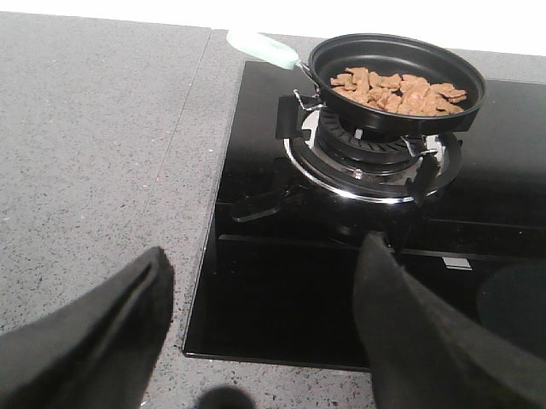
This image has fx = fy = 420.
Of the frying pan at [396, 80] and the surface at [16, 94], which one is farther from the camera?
Looks like the surface at [16, 94].
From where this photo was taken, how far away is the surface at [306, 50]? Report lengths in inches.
Somewhere near 24.2 in.
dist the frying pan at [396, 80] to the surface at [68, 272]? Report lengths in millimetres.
That's roughly 337 mm.
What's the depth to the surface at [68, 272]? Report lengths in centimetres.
Depth: 32.1 cm.
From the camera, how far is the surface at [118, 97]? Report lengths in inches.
Depth: 19.5 in.
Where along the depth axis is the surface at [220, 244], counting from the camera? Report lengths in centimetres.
Roughly 34.3 cm from the viewpoint.
